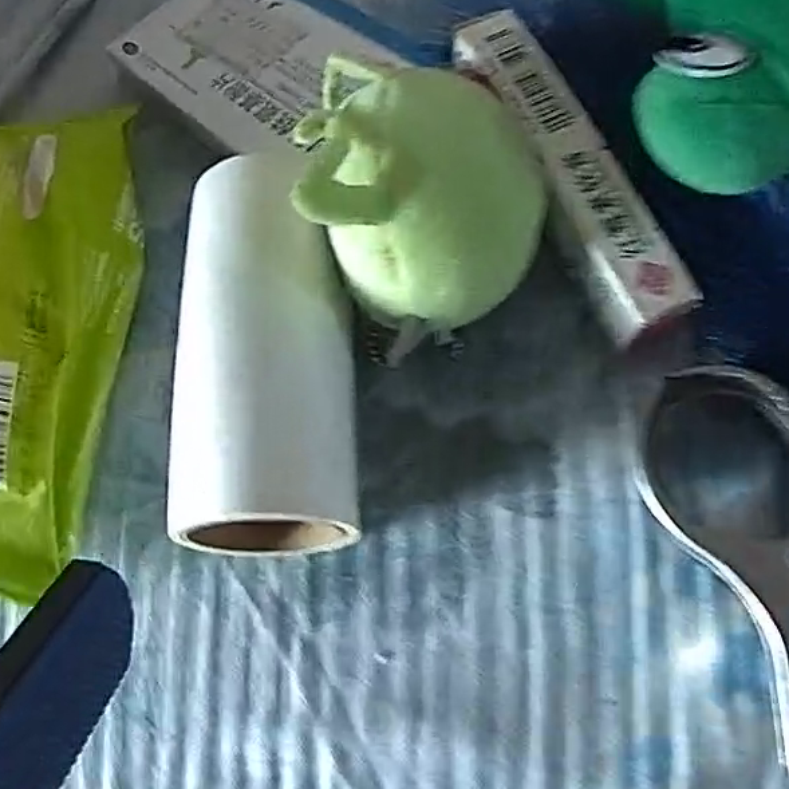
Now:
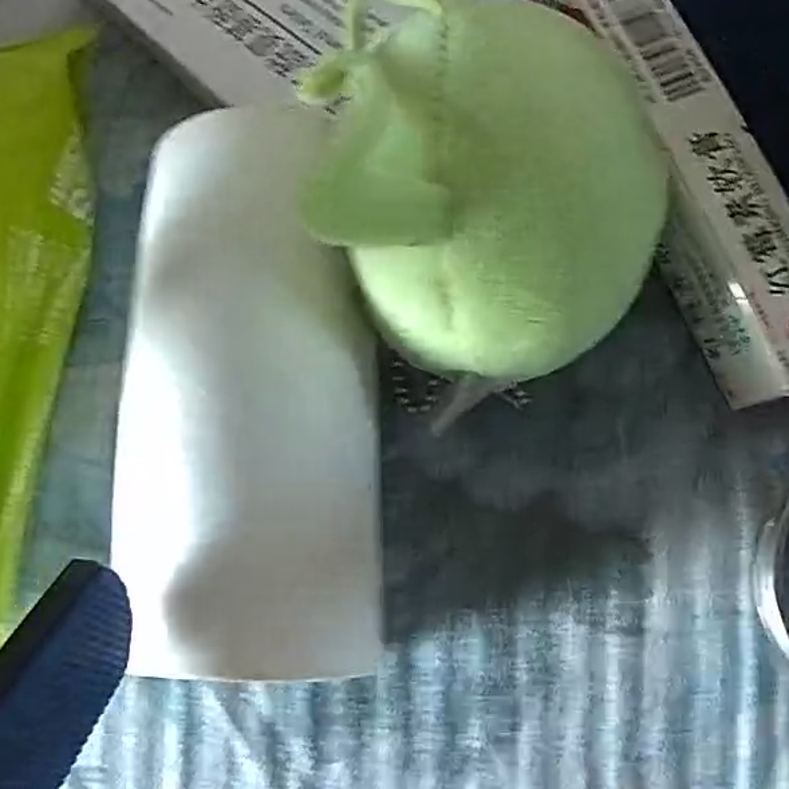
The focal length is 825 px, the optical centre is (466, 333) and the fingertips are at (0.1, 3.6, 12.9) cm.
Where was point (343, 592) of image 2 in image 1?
[331, 497]
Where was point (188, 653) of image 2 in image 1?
[217, 552]
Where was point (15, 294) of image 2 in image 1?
[88, 294]
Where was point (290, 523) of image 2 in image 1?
[293, 451]
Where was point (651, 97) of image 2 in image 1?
[535, 130]
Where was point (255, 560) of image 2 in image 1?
[268, 481]
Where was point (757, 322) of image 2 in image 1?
[614, 277]
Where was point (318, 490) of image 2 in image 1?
[314, 427]
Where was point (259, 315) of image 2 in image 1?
[269, 304]
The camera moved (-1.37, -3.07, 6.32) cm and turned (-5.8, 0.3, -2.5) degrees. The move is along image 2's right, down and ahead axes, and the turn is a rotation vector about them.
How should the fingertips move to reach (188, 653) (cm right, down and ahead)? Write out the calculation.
Match in image 1: (217, 552)
Lens distortion: too large to triangulate
Depth: about 11.2 cm
Right of the camera: about -4.2 cm
Down from the camera: about 4.8 cm
From the fingertips = (right, down, depth) - fingertips = (-4.2, 4.8, 11.2) - (0.1, 3.6, 12.9) = (-4.3, 1.2, -1.7) cm
Between the fingers? maybe
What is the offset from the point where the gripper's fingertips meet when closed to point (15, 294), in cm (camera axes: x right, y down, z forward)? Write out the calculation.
Match in image 1: (88, 294)
Lens distortion: significant, but it mostly cancels in the depth
Without the rotation = (88, 294) rotated by (5.8, -0.3, 2.5) degrees = (82, 193)
Shift in y = 193 - 294 = -101 px
Pixels from centre = 193 - 333 = -140 px
Depth = (focal length * move down - pixels from centre * move ahead) / shift = (825 * (-3.07) - (-140) * 6.32) / (-101) = (-2532.75 - (-884.8)) / (-101) = -1647.95 / (-101) = 16.3 cm
Right of the camera: about -10.0 cm
Down from the camera: about -0.9 cm
From the fingertips = (right, down, depth) - fingertips = (-10.0, -0.9, 16.3) - (0.1, 3.6, 12.9) = (-10.1, -4.5, 3.4) cm
Between the fingers? no
